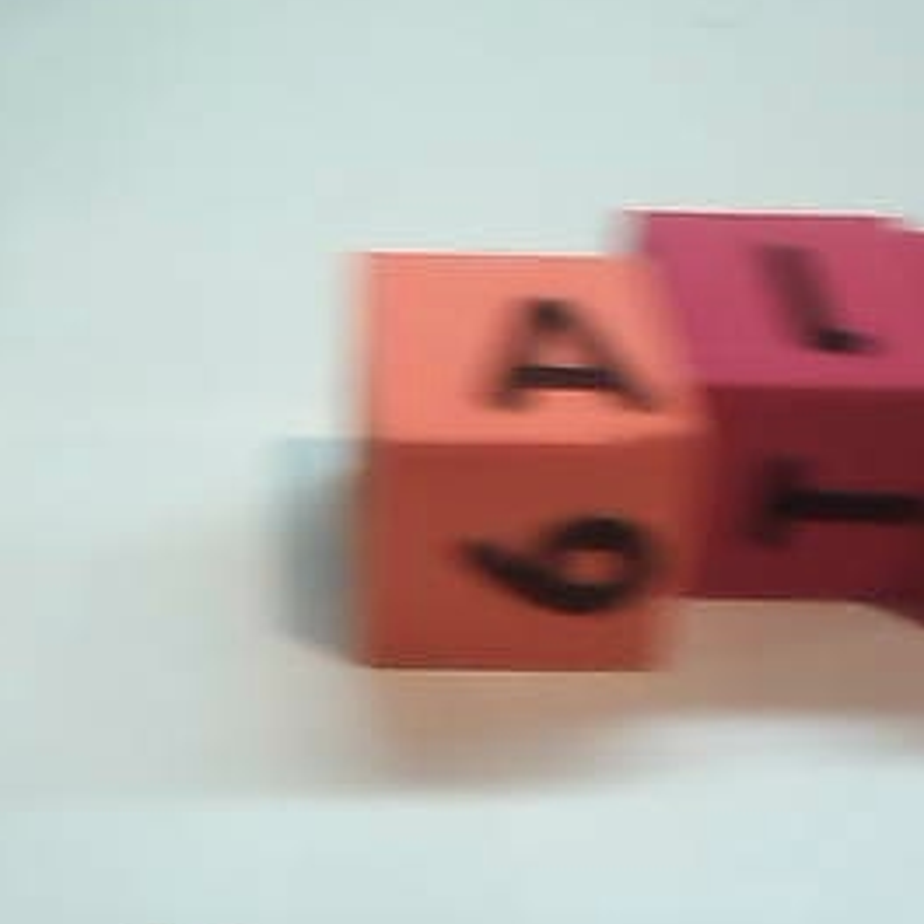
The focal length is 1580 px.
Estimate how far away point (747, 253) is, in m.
0.283
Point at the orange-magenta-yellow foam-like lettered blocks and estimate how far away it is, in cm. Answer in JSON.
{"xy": [526, 460], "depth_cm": 24.0}
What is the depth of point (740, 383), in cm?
25.3
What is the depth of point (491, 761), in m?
0.253
